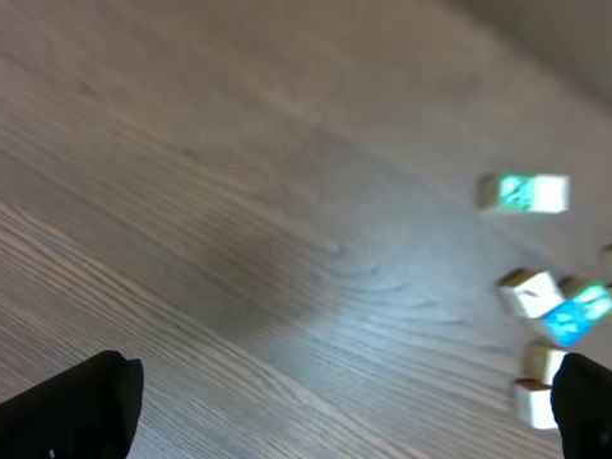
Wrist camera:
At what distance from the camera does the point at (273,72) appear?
Roughly 0.385 meters
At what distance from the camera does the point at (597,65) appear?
Roughly 0.368 meters
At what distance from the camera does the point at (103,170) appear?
Roughly 0.374 meters
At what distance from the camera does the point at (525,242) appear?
Roughly 0.376 meters
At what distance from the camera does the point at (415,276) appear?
Roughly 0.372 meters
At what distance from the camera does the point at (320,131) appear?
Roughly 0.381 meters
